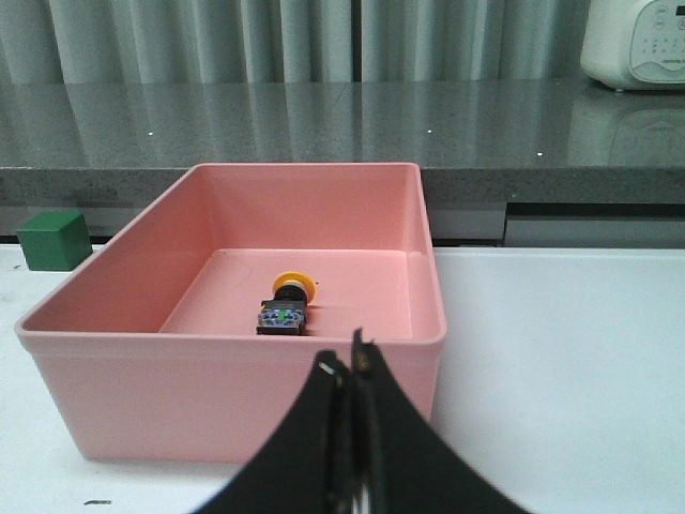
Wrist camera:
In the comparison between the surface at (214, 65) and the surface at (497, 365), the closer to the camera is the surface at (497, 365).
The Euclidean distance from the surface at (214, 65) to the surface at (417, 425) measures 121.2 cm.
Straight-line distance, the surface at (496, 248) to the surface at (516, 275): 6.3 cm.
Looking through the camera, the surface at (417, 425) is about 8.1 cm away.
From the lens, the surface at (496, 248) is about 59.3 cm away.
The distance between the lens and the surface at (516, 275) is 53.6 cm.
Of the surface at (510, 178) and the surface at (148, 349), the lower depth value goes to the surface at (148, 349).
